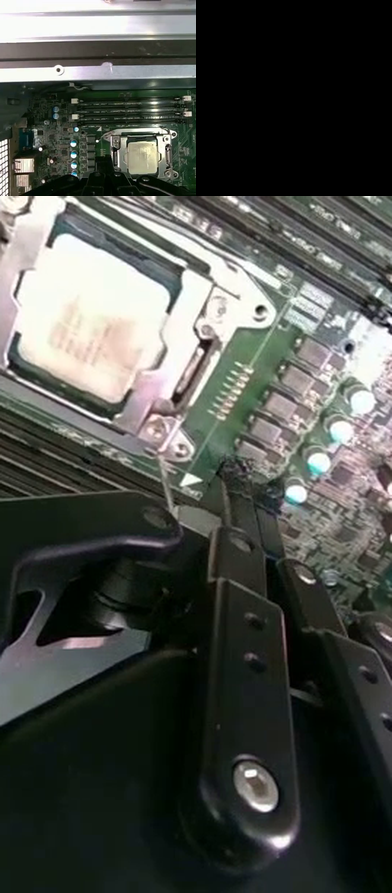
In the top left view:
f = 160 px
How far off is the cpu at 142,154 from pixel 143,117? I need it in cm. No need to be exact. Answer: The distance is about 5 cm.
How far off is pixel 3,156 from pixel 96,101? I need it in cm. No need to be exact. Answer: The distance is about 13 cm.
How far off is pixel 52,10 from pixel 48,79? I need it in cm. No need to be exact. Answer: The distance is about 22 cm.
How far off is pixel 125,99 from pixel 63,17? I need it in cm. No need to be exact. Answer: The distance is about 16 cm.
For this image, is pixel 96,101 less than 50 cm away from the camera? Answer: Yes.
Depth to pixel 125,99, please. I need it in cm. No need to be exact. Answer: About 22 cm.
